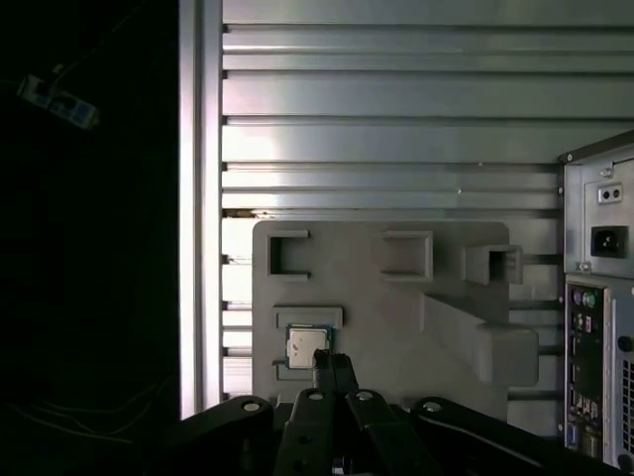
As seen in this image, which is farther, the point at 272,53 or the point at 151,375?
the point at 151,375

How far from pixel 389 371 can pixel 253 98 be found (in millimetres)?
261

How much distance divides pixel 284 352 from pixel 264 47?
0.857ft

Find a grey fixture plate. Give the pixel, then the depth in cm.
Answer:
(396, 317), 33.2 cm

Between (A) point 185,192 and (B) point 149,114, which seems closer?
(A) point 185,192

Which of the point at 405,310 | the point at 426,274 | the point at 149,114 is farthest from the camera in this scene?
the point at 149,114

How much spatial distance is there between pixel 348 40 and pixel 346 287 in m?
0.212

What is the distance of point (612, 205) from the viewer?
0.966 ft

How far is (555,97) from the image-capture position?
1.102ft

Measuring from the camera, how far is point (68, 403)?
1.185 metres

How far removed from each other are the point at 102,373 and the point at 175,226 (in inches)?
19.67

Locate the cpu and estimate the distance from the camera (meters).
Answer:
(305, 346), 0.319 meters

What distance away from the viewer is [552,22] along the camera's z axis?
335 millimetres

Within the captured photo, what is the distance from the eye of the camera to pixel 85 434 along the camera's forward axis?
1.187 metres

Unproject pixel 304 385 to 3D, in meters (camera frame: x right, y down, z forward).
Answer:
(-0.009, 0.116, 0.325)

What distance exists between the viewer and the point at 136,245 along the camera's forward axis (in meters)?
1.173

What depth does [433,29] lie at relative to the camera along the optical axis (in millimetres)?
336

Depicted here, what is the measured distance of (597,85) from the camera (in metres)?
0.335

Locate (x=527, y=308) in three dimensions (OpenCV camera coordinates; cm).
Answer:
(18.4, 5.5, 33.8)
